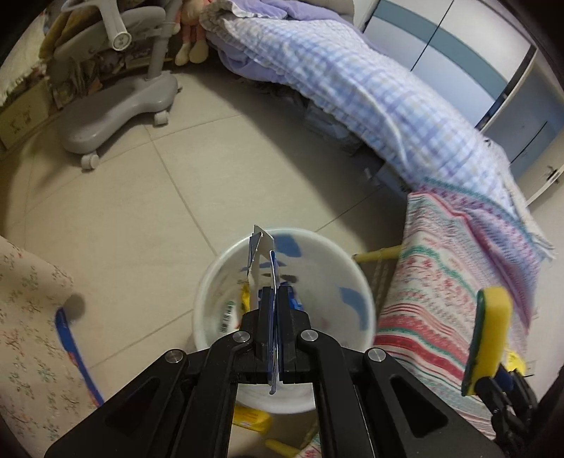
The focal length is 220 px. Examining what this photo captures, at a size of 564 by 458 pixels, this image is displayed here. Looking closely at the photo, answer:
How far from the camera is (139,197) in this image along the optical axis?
55.7 centimetres

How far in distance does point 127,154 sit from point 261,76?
0.637m

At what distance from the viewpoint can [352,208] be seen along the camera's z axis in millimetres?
760

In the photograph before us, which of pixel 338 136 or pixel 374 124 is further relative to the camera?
pixel 338 136

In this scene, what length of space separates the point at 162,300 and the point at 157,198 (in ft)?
0.990

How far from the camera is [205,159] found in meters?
0.684

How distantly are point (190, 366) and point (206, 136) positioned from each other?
0.837 m

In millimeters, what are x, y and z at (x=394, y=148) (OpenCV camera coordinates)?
(318, -240, 484)

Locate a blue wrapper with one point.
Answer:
(274, 278)

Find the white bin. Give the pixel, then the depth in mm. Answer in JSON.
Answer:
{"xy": [212, 282], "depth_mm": 194}

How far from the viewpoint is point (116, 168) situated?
57.6cm

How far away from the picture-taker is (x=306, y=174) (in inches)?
30.43

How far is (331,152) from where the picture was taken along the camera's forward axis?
2.893 feet

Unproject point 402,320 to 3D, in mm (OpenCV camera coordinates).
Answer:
(170, 111, 239)

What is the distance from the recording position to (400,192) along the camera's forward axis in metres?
0.874

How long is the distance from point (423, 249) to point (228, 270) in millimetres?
302

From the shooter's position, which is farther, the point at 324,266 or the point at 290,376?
the point at 324,266

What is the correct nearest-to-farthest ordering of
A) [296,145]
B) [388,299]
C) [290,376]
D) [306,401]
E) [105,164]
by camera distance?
1. [290,376]
2. [306,401]
3. [388,299]
4. [105,164]
5. [296,145]

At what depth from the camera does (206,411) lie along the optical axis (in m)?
0.043
